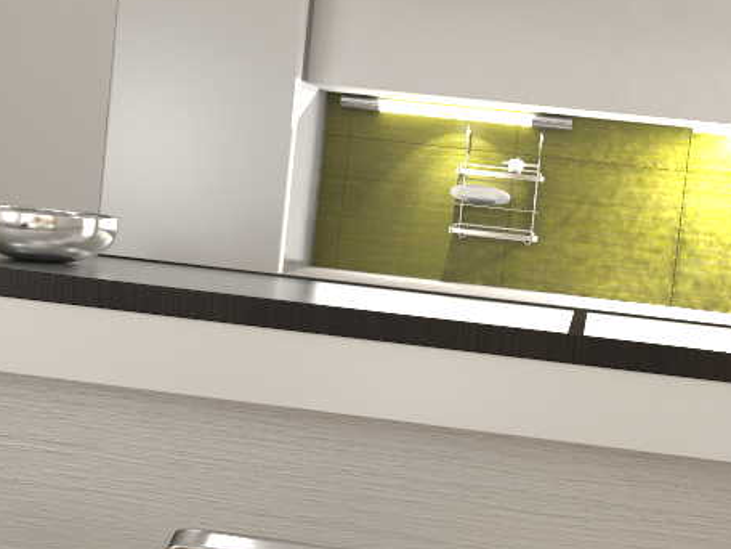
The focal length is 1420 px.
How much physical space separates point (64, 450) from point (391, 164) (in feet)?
5.85

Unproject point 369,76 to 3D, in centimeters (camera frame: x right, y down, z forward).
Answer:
(1, -57, 408)

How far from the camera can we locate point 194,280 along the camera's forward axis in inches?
116

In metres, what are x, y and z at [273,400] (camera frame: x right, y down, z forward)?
(-0.17, 0.23, 2.64)

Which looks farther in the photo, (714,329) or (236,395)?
(714,329)

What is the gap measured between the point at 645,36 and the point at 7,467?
6.88 feet

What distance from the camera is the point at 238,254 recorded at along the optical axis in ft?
13.2

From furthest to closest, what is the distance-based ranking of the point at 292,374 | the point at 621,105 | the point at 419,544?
1. the point at 621,105
2. the point at 419,544
3. the point at 292,374

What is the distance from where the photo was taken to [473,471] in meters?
2.80

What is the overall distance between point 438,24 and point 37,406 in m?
1.71

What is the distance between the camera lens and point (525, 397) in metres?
2.57

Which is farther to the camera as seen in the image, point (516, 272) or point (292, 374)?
point (516, 272)

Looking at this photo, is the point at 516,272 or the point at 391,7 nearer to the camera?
the point at 391,7

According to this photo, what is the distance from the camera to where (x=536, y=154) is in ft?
14.3

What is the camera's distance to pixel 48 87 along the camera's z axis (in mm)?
4100

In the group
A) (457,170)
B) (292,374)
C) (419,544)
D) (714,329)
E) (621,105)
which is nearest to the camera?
(292,374)

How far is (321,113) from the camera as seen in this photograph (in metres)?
4.36

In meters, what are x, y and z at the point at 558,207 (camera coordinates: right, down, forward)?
(0.59, -0.20, 4.34)

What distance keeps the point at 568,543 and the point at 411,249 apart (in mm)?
1778

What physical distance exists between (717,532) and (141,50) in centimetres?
218

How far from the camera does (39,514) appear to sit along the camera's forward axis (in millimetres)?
2950

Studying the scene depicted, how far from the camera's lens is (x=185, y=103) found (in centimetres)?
404

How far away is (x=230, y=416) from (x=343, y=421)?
0.23 m
